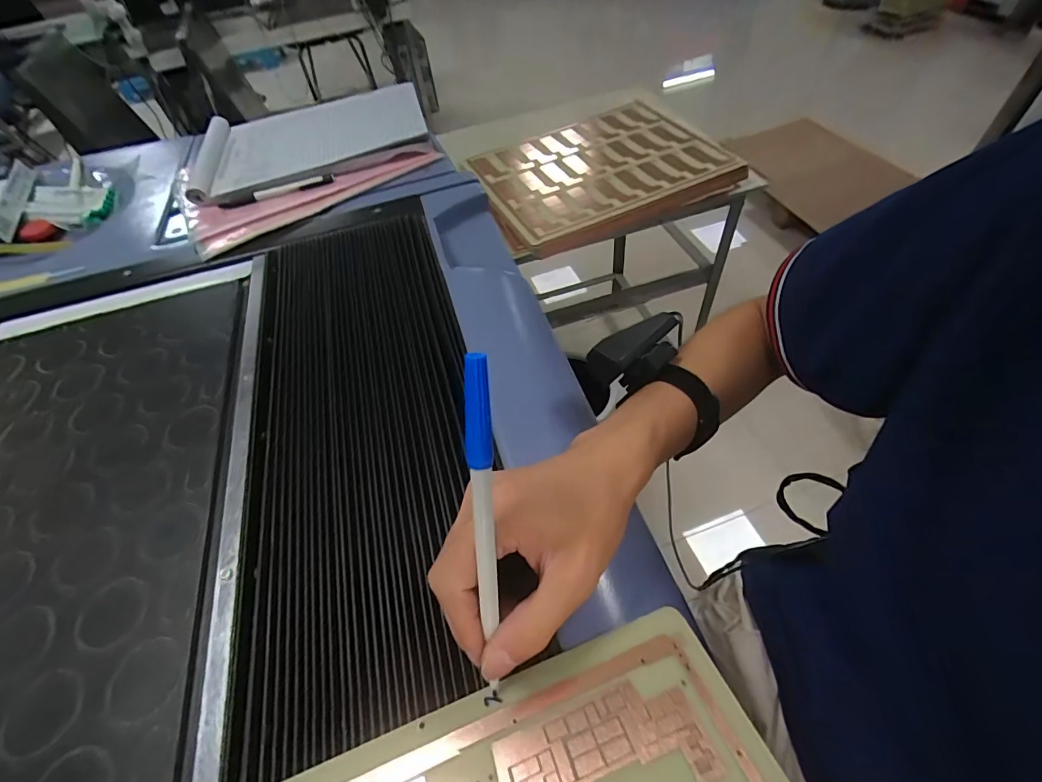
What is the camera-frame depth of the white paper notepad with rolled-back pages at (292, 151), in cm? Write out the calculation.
Edge pixels: (188, 167), (426, 124)
Actual span across the view: about 32.5 cm
Span in pixels = sqrt((426 - 188)^2 + (167 - 124)^2) = 242 px
Focal length: about 450 px
Distance = focal length * actual span / span in pixels = 450 * 32.5 / 242 = 60.4 cm
